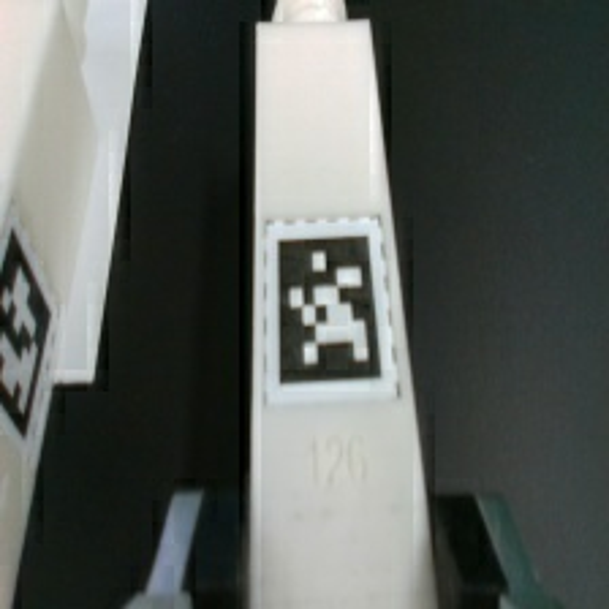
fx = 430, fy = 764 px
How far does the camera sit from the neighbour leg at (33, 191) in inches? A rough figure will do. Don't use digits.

Four inches.

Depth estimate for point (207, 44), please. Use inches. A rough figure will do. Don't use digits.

Six inches.

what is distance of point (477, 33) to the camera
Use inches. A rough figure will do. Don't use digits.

Six inches.

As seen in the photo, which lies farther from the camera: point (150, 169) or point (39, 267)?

Point (150, 169).

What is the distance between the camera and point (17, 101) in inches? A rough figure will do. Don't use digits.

Four inches.

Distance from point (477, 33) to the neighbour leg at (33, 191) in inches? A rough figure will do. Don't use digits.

Six inches.

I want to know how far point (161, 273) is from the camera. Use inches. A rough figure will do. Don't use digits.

Five inches.

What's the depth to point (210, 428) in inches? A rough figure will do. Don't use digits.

Four inches.

